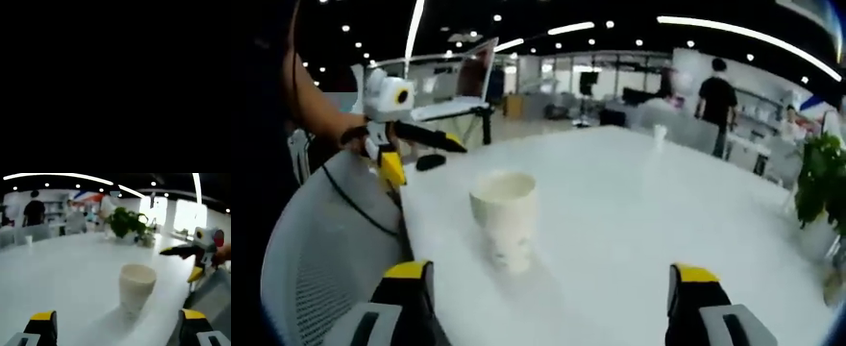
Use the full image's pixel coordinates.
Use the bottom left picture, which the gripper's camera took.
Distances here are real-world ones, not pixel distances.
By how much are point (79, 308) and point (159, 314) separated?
210 mm

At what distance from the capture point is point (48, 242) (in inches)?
32.24

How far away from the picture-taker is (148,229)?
2.722 ft

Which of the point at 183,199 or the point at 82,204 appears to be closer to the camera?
the point at 183,199

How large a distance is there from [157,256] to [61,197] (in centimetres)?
538.4

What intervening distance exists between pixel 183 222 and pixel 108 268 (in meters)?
5.478

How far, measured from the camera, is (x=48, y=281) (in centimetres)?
32.7

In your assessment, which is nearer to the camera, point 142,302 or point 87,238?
point 142,302

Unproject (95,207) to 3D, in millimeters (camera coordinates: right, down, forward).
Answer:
(-1075, -2785, 5273)

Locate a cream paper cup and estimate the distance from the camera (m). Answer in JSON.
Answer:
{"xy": [136, 290], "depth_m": 0.179}

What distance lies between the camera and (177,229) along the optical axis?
463.6cm

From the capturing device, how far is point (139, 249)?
0.794 meters

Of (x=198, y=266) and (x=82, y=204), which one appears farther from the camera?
(x=82, y=204)

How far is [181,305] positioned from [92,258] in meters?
0.462

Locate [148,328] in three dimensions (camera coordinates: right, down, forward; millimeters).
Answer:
(77, 155, 201)

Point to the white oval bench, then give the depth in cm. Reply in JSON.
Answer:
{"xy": [58, 278], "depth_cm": 35.1}

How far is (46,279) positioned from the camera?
0.334 metres

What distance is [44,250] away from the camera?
2.019 feet

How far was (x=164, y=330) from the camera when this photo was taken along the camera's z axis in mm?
191
